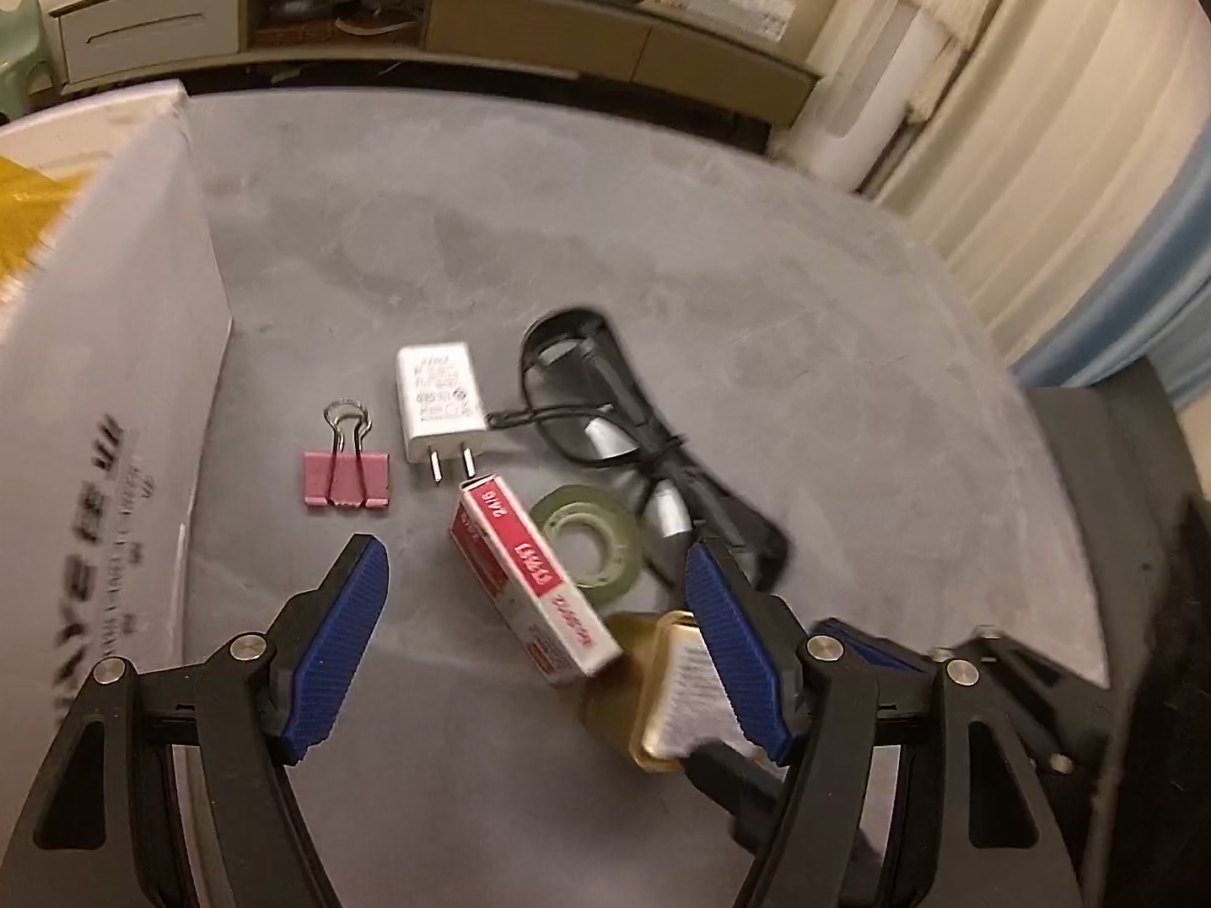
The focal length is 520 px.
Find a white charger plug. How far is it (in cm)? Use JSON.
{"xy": [438, 409], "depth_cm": 19.2}
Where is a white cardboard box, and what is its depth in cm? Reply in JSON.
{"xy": [115, 374], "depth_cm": 10.5}
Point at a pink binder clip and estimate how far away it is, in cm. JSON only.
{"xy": [347, 480], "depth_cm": 18.1}
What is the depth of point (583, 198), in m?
0.330
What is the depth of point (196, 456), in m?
0.169
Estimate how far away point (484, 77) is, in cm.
128.6
